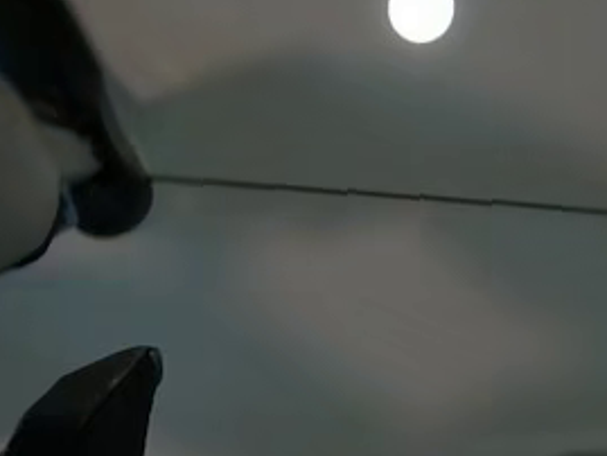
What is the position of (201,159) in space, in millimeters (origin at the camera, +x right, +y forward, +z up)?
(-65, 602, 45)

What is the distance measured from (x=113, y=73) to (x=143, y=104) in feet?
0.087

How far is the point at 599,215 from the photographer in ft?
1.995

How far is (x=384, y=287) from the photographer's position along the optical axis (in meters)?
0.628

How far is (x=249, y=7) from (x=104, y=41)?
93 mm

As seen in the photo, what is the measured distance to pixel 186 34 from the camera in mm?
583

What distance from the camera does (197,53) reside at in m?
0.585

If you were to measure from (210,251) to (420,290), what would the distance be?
0.145 metres

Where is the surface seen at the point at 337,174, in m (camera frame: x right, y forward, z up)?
(0.023, 0.602, 0.035)

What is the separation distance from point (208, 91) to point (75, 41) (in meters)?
0.086

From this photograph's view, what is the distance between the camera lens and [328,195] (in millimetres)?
606

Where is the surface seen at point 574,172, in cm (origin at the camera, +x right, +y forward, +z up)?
(18.0, 60.1, 3.7)

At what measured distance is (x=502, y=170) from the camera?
23.70 inches

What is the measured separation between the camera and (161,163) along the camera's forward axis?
0.603m

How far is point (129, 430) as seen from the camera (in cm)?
10.2

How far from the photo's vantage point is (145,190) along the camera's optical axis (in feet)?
1.922
